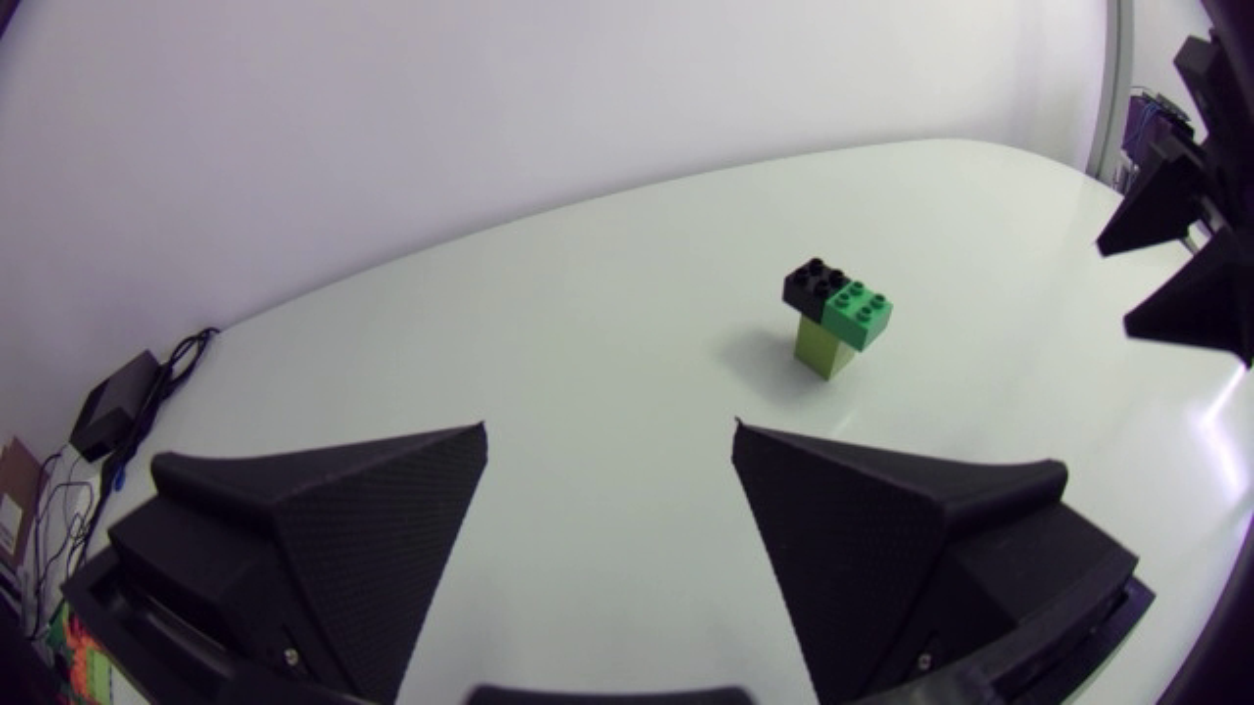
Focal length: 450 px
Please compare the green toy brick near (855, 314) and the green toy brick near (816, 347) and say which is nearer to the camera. the green toy brick near (855, 314)
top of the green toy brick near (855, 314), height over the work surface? 58 millimeters
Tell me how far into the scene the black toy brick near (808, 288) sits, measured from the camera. 243 millimeters
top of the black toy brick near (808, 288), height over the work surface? 60 millimeters
